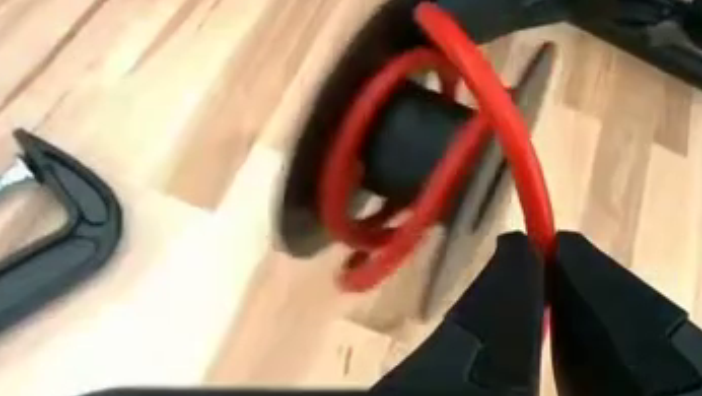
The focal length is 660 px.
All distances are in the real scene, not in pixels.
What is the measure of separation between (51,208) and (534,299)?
1.150ft

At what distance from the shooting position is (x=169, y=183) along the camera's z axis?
15.71 inches

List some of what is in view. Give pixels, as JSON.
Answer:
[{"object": "red cord", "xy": [528, 206]}]

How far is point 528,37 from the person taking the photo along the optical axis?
1.647ft

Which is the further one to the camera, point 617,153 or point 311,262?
point 617,153

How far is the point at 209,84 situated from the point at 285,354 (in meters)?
0.17

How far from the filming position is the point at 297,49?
45.4 cm

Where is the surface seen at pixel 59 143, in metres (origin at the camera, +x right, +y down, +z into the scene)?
(-0.159, -0.032, 0.398)

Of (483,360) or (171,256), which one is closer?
(483,360)

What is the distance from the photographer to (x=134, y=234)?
384mm

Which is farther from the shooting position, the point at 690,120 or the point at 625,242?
the point at 690,120

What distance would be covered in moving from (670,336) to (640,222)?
0.42m

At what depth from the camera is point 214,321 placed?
1.221 ft

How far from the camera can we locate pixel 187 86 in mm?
428

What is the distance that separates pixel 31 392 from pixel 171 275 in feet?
0.26

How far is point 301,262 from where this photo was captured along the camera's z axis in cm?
39.3

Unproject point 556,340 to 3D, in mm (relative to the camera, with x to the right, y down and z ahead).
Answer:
(28, 20, 88)

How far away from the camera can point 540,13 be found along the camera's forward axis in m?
0.18
